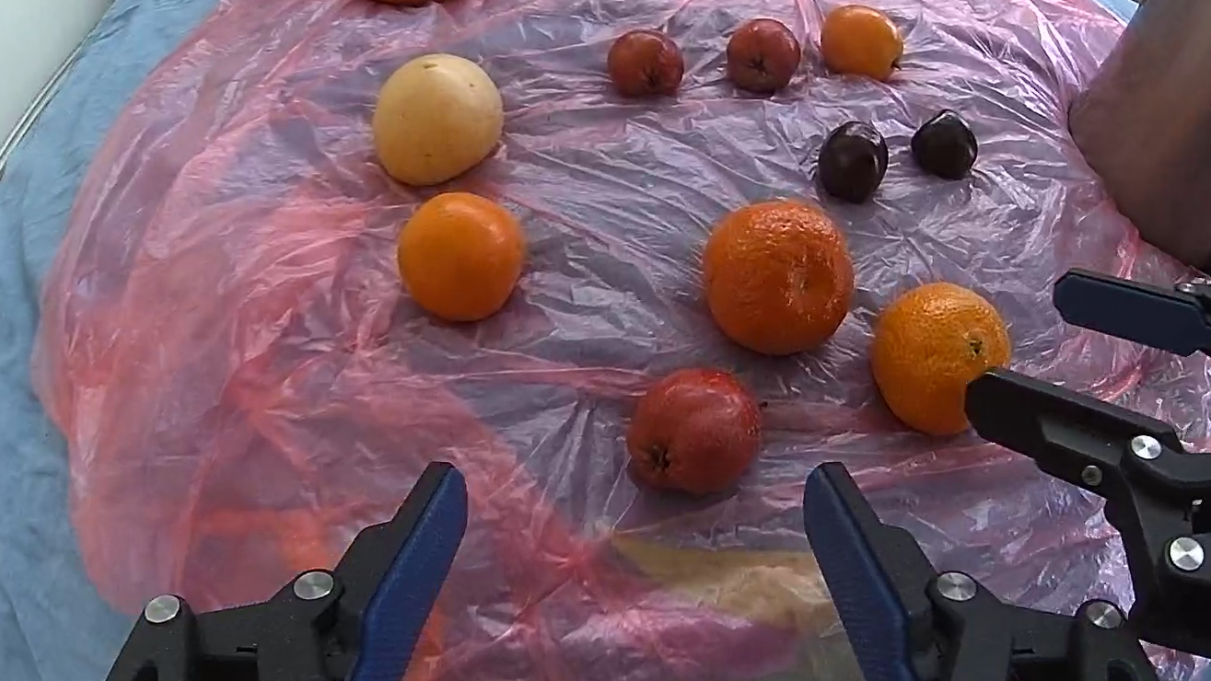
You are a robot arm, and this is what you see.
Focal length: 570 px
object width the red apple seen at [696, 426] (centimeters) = 3.2
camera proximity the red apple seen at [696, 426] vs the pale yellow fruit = red apple
